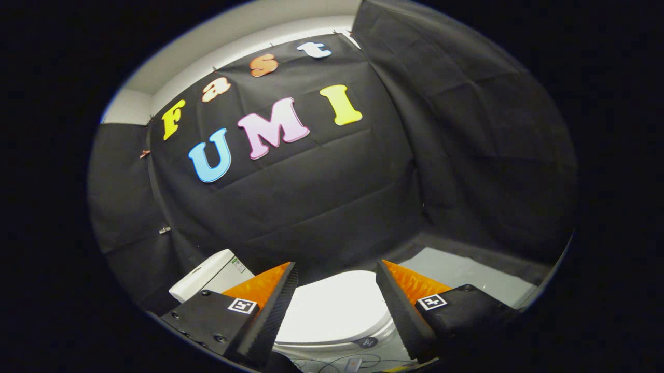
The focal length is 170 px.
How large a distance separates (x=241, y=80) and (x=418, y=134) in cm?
129.5

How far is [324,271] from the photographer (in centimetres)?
99.3

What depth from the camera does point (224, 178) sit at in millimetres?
843

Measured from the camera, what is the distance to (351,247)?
0.974 m

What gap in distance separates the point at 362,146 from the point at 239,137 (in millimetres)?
718

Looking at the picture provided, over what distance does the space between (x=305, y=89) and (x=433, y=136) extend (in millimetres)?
812

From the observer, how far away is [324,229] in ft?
3.066

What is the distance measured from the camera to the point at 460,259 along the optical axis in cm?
72.0

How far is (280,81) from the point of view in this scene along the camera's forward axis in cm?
83.8

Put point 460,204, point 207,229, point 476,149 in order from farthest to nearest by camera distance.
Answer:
point 207,229
point 460,204
point 476,149

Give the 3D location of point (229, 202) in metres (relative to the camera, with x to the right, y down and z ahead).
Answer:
(-0.634, 0.063, 0.858)

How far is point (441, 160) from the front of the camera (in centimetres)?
78.0

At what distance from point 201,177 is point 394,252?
1387 mm

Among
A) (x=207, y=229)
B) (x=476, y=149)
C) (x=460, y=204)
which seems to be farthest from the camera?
(x=207, y=229)

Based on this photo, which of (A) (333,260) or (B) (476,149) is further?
(A) (333,260)

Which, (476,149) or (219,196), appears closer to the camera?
(476,149)

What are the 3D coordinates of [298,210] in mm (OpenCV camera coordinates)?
(-214, 107, 902)

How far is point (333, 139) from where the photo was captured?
868 mm

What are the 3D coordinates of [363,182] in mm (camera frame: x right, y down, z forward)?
(144, -67, 914)

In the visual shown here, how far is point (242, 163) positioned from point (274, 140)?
0.238 meters

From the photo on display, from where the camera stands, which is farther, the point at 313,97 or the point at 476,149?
the point at 313,97

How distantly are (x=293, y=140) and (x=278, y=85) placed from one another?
1.621ft

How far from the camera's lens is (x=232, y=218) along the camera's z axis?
0.873m
